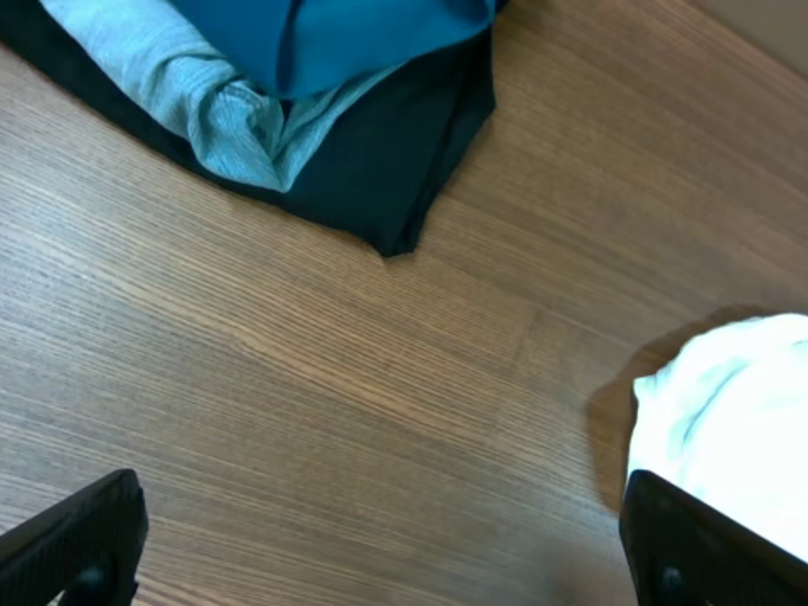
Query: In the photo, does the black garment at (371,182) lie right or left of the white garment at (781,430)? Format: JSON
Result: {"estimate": "left"}
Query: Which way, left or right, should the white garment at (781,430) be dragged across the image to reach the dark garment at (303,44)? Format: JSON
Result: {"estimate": "left"}
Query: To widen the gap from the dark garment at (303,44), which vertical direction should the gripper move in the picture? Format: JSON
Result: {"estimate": "down"}
